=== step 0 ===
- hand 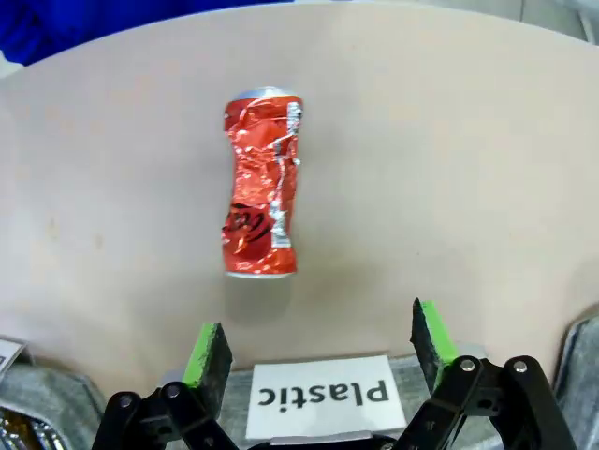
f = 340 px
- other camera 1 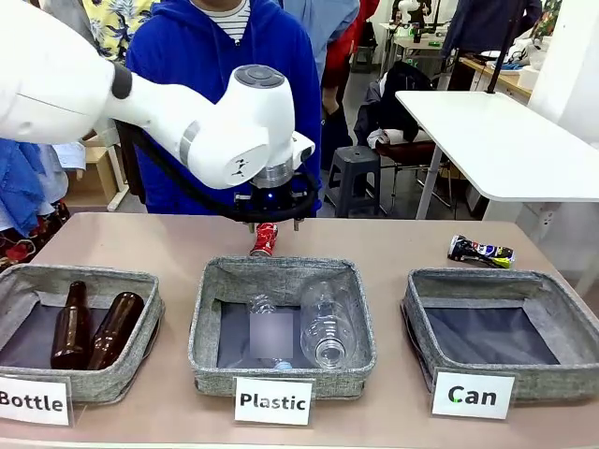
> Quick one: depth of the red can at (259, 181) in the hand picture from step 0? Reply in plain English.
The red can at (259, 181) in the hand picture from step 0 lies at roughly 220 millimetres from the camera.
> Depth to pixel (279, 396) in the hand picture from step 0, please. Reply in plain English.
From where the picture was taken, pixel (279, 396) in the hand picture from step 0 is about 229 millimetres away.
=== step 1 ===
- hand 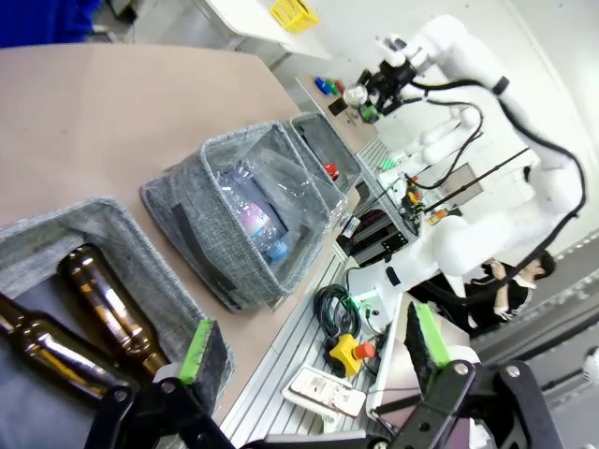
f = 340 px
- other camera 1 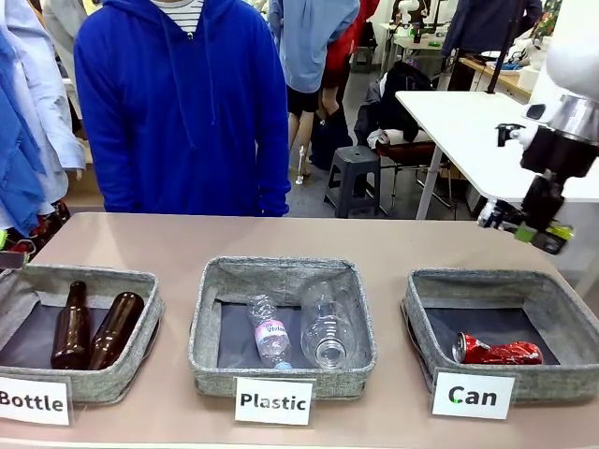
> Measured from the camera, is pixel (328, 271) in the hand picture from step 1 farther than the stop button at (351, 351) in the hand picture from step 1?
Yes
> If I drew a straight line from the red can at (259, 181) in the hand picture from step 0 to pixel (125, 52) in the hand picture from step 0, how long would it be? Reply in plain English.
A straight line from the red can at (259, 181) in the hand picture from step 0 to pixel (125, 52) in the hand picture from step 0 would be 183 millimetres long.
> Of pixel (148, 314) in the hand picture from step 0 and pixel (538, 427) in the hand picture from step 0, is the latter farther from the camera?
No
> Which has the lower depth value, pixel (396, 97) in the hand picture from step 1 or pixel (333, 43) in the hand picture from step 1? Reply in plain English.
Measured from the camera, the closer of pixel (396, 97) in the hand picture from step 1 and pixel (333, 43) in the hand picture from step 1 is pixel (396, 97) in the hand picture from step 1.
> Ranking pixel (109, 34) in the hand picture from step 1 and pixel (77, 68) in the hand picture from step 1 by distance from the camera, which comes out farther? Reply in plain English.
Measured from the camera, the farther of pixel (109, 34) in the hand picture from step 1 and pixel (77, 68) in the hand picture from step 1 is pixel (109, 34) in the hand picture from step 1.
